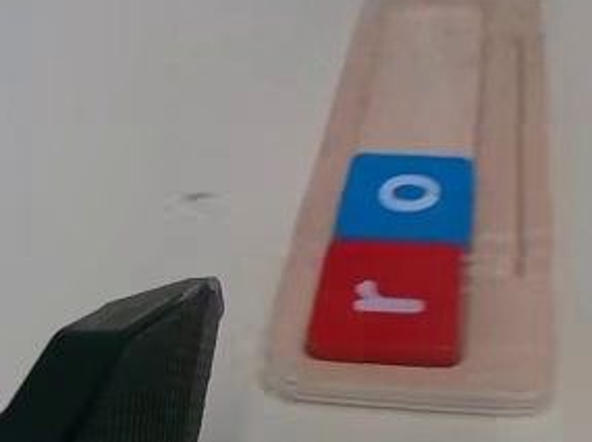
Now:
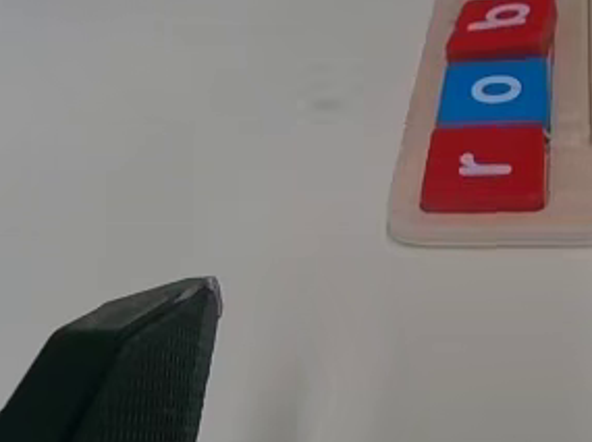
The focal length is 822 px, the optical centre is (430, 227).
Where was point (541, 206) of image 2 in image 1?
[458, 360]
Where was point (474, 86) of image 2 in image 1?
[383, 187]
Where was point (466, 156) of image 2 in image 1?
[367, 284]
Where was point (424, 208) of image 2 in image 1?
[312, 352]
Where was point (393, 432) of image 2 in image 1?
out of view
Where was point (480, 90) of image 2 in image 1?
[390, 193]
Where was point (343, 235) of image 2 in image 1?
hidden
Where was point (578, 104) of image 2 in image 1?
[506, 220]
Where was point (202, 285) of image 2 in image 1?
on the gripper
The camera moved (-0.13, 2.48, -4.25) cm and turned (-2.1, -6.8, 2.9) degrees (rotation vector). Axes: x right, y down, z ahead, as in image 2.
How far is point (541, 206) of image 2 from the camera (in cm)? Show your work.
Same point in image 1: (458, 360)
Lens distortion: small
Without the rotation = (458, 360) rotated by (2.1, 6.8, -2.9) degrees = (562, 327)
Disparity in y = 327 - 206 = 121 px
Pixels from centre = 327 - 227 = 100 px
Depth = (focal length * move down - pixels from centre * move ahead) / disparity = (822 * 2.48 - 100 * (-4.25)) / 121 = (2038.56 - (-425)) / 121 = 2463.56 / 121 = 20.4 cm
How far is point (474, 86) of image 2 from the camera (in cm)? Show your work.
Same point in image 1: (383, 187)
Lens distortion: small
Without the rotation = (383, 187) rotated by (2.1, 6.8, -2.9) degrees = (478, 157)
Disparity in y = 157 - 86 = 71 px
Pixels from centre = 157 - 227 = -70 px
Depth = (focal length * move down - pixels from centre * move ahead) / disparity = (822 * 2.48 - (-70) * (-4.25)) / 71 = (2038.56 - 297.5) / 71 = 1741.06 / 71 = 24.5 cm
